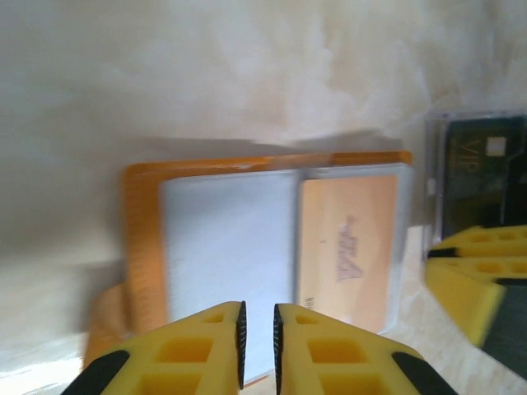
(1) Need the left-right offset of the tan credit card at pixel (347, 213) wrt the fingertips. Tell me briefly.
Solution: 1.6 inches right, more or less.
(2) Approach-axis distance from fingertips to the tan credit card, please. Tell me briefly.
Solution: About 2.5 inches.
